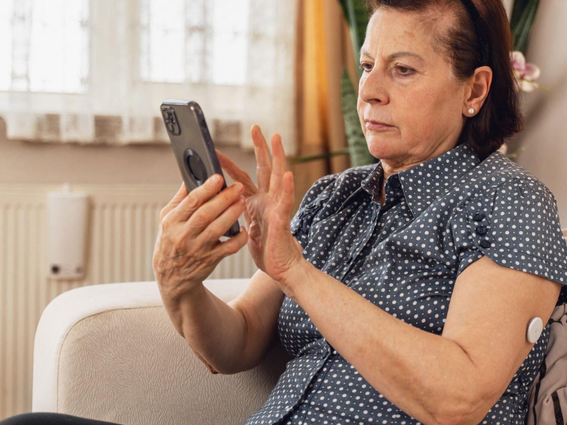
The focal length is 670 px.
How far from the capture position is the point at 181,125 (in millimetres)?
872

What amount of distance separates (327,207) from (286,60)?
1.23 meters

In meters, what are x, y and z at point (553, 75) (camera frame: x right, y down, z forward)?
(0.71, -0.36, 1.75)

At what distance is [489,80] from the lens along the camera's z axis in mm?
1029

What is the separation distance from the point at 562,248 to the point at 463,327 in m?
0.19

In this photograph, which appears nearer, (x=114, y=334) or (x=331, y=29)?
(x=114, y=334)

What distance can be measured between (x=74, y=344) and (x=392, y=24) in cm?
74

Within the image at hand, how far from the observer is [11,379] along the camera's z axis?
2.06 metres

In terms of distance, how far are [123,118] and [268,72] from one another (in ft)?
1.64

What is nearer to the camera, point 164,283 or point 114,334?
point 164,283

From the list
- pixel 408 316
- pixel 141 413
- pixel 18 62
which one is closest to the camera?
pixel 408 316

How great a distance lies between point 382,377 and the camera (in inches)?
30.5

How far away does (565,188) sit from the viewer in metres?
1.69

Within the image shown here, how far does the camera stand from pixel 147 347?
1.19m

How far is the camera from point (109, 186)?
2.12 meters

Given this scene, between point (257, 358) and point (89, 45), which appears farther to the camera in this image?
point (89, 45)

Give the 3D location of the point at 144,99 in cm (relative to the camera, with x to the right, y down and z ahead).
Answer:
(-44, -36, 214)

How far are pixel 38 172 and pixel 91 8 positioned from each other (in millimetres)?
534

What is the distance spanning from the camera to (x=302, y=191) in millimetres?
2299

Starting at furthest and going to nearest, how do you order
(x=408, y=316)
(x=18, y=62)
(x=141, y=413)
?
1. (x=18, y=62)
2. (x=141, y=413)
3. (x=408, y=316)

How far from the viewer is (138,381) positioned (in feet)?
3.85

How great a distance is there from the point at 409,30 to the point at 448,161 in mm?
203

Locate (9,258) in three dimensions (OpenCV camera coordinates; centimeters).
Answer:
(-82, 14, 203)
